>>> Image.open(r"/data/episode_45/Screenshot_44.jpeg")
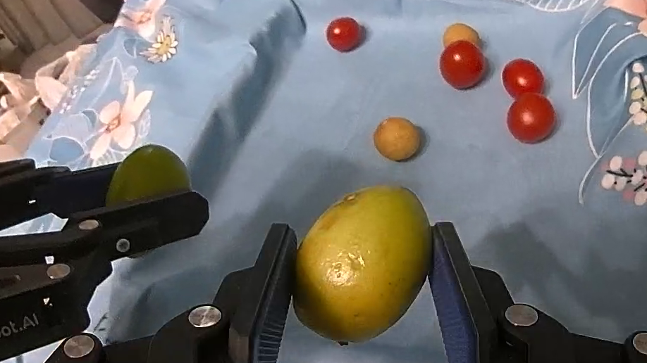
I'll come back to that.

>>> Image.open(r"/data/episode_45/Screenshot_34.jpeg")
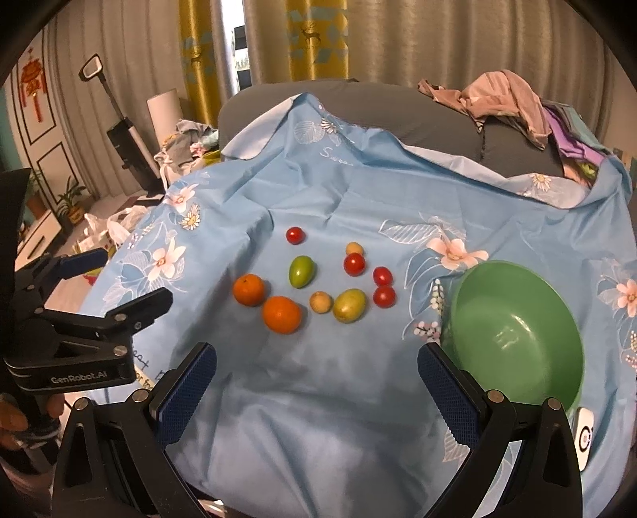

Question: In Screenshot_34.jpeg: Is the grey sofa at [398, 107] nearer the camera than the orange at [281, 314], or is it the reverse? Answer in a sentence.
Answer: Pretty sure it's the orange.

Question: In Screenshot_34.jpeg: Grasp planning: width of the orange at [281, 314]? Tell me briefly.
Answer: 0.047 metres wide.

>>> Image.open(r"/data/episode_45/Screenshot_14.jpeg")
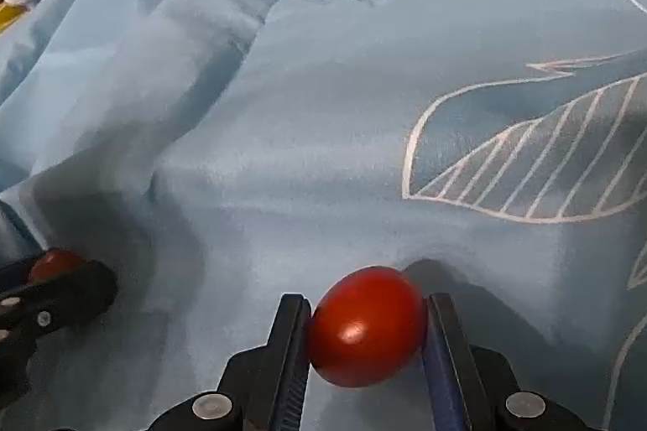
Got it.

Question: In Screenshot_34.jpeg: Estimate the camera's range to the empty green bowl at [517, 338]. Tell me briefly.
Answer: About 0.246 metres from the camera.

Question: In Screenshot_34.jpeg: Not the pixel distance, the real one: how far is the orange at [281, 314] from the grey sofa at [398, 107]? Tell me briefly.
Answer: Just about 0.573 metres.

